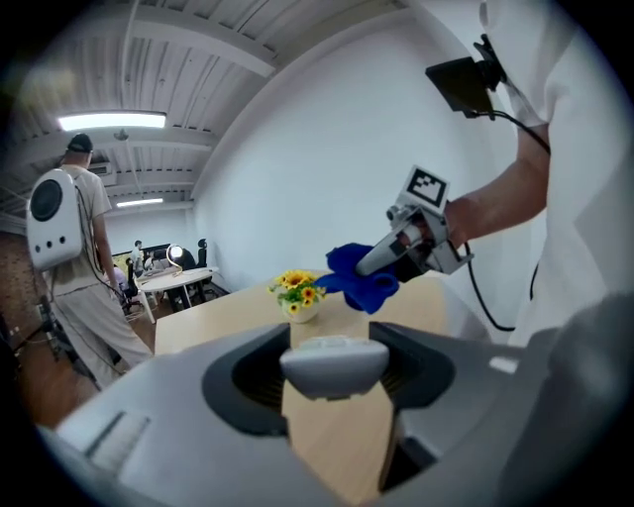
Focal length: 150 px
[request] Let me know the depth of the spot at x=246, y=175. (Unit: centimetres) A rough figure will do.
[reply] The depth is 147 centimetres.
[request] whats closer to the camera the spot at x=294, y=126 or the spot at x=262, y=240
[reply] Pretty sure it's the spot at x=294, y=126.
[request] From this vantage point, how far off is the spot at x=190, y=230? (Unit: centimetres) A rough figure will do.
[reply] Looks like 359 centimetres.
[request] How far does the camera sit from the spot at x=298, y=240? (Unit: centimetres) A rough figure will do.
[reply] Looks like 116 centimetres.
[request] Give me the range from the camera to the spot at x=369, y=187. (Unit: centimetres) A rough figure will do.
[reply] Somewhere near 76 centimetres.
[request] For this image, is the spot at x=347, y=166 less than 40 centimetres away from the camera?
[reply] no
